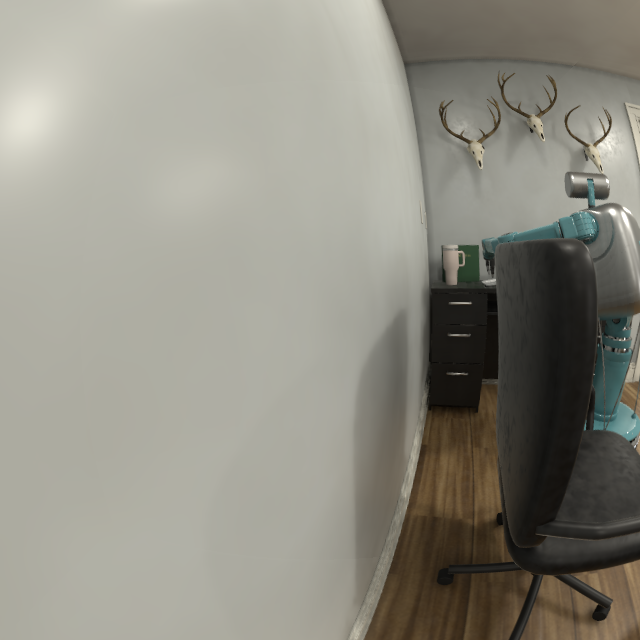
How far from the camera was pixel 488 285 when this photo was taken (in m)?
1.46

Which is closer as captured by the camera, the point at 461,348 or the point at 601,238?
the point at 601,238

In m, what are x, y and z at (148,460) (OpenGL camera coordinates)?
(-0.068, -0.055, -0.098)

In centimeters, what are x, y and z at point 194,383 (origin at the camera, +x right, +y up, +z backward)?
(-5.6, -2.8, -12.5)

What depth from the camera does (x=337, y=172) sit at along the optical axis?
292mm

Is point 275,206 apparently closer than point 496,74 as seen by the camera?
Yes

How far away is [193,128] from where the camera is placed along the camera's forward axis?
0.11 metres

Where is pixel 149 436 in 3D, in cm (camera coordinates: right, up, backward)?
(-6.7, -4.5, -10.0)

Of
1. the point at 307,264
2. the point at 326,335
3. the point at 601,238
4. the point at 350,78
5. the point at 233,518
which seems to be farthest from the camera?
the point at 601,238

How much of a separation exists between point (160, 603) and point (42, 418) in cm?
10.6

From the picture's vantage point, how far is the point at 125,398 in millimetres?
92

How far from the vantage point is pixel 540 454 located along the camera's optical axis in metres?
0.30

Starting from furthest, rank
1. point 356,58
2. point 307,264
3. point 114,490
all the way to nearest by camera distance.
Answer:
point 356,58
point 307,264
point 114,490

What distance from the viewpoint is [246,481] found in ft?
0.52

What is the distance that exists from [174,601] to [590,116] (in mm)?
2803

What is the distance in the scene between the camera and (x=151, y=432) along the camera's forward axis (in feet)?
0.33

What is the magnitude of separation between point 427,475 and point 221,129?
1.42m

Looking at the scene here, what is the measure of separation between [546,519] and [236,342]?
0.49 m

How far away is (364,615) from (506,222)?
7.086 feet

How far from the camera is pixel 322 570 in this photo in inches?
10.63

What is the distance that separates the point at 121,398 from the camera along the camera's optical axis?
0.296 ft

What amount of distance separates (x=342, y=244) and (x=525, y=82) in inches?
95.07

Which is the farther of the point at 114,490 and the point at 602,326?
the point at 602,326
